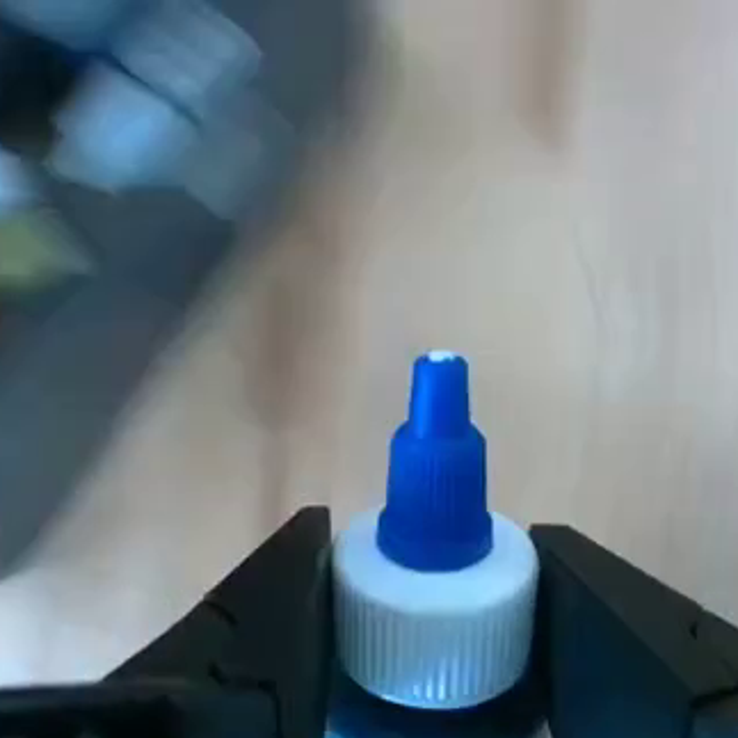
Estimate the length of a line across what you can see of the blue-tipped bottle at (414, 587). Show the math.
Physical size: about 2.3 cm
Edge pixels: (337, 587), (535, 587)
Size in pixels = 535 - 337 = 198 px
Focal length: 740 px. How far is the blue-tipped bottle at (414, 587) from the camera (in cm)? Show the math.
Depth = focal length * physical size / size in pixels = 740 * 2.3 / 198 = 8.6 cm
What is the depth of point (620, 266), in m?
0.148
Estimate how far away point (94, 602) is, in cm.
17.3
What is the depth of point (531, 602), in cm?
9.0
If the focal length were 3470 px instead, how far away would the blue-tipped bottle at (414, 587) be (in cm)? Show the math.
Depth = focal length * physical size / size in pixels = 3470 * 2.3 / 198 = 40.3 cm
